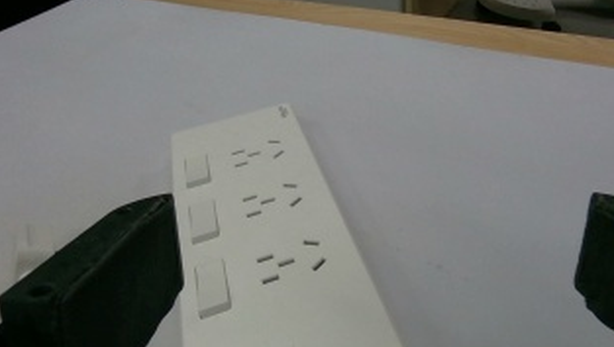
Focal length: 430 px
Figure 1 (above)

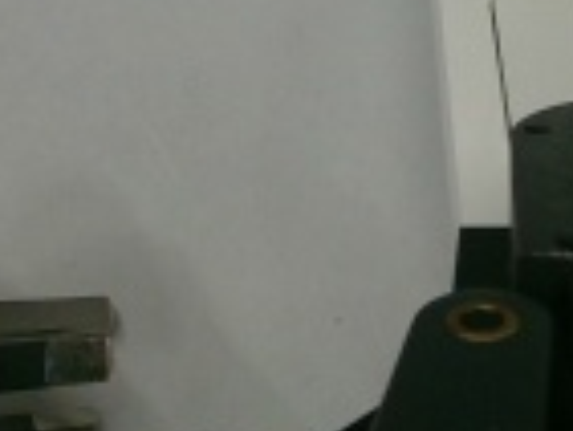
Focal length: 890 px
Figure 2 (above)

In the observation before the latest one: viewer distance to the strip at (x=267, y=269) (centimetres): 20
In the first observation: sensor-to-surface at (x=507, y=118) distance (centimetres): 29
